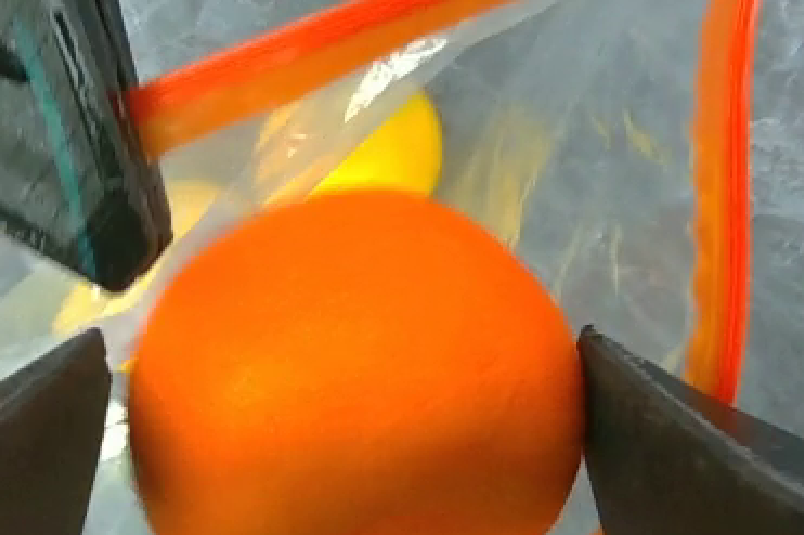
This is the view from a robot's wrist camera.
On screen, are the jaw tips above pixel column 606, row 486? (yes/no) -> yes
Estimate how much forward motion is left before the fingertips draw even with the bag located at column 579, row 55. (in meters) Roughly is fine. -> 0.20 m
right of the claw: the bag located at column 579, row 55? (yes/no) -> yes
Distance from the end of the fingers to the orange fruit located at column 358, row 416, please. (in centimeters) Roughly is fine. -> 3 cm
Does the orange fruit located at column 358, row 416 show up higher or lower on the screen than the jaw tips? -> lower
